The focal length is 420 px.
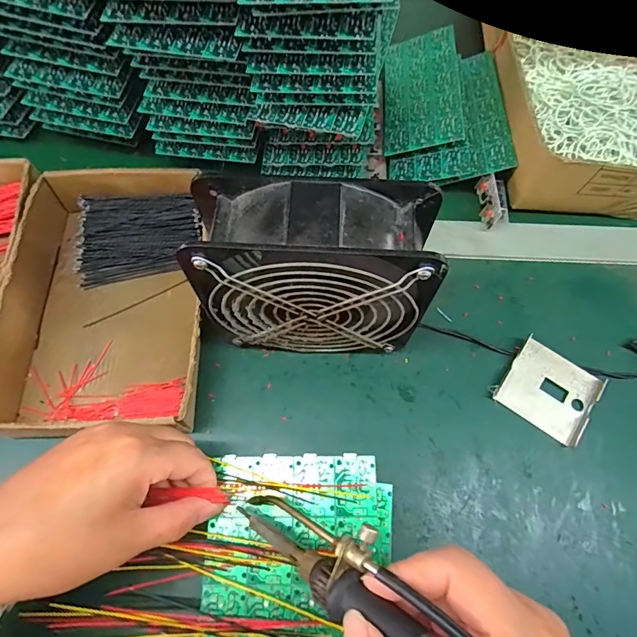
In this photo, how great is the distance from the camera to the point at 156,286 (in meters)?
0.378

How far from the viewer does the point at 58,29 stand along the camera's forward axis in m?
0.349

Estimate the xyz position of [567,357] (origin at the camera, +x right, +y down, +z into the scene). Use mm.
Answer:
(212, 33, 356)

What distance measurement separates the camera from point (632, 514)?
1.016 ft

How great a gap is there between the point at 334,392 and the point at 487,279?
180mm

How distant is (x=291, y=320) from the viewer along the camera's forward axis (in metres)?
0.296

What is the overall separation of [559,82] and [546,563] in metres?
0.504

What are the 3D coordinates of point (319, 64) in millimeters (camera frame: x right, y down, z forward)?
(1, -207, 342)

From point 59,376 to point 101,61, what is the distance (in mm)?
288

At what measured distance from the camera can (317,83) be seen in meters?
0.350

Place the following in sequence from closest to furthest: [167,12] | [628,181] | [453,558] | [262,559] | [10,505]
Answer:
[453,558] < [10,505] < [262,559] < [167,12] < [628,181]

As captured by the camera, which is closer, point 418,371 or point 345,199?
point 345,199

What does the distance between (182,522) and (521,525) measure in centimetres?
23.9

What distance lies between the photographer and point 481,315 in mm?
375

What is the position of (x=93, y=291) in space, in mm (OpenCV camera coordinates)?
(-202, -24, 377)

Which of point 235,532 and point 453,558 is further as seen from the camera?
point 235,532

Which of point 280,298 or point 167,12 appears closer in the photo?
point 280,298

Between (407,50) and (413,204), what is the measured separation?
0.358 meters

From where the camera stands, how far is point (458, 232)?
403 mm

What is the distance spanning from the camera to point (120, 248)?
0.385m

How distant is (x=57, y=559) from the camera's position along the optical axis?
18.6 cm

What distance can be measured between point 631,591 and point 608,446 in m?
0.097

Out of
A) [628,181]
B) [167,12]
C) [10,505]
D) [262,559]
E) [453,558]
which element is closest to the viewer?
[453,558]
